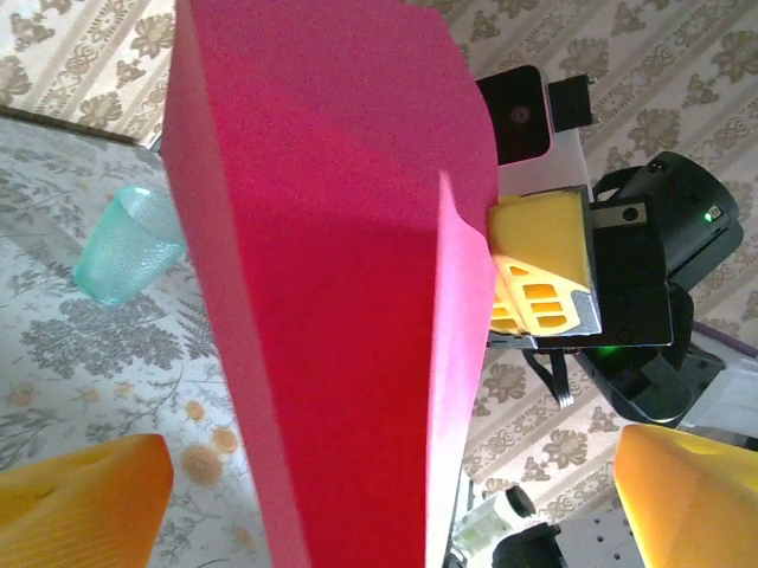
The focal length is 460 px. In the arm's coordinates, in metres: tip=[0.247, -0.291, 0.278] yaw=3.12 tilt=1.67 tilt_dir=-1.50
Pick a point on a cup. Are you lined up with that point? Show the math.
Cup: pixel (127, 243)
Spot straight below the gripper: below the picture
Gap right in the picture: about -0.150 m
Gap up in the picture: about 0.314 m
Picture right, in the arm's axes = (cos(yaw), sin(yaw)) = (cos(3.12), sin(3.12)) = (-1.000, 0.022)
Picture up, in the arm's axes = (-sin(yaw), cos(yaw)) = (-0.022, -1.000)
Move = gap right * picture right + gap up * picture up = -0.150 * (-1.000, 0.022) + 0.314 * (-0.022, -1.000) = (0.143, -0.317) m
Goal = tip + move = (0.247, -0.291) + (0.143, -0.317) = (0.390, -0.608) m
Length of the move = sqrt(0.143^2 + (-0.317)^2) = 0.348 m
Lined up (within 0.02 m)? 0.348 >= 0.02, so no
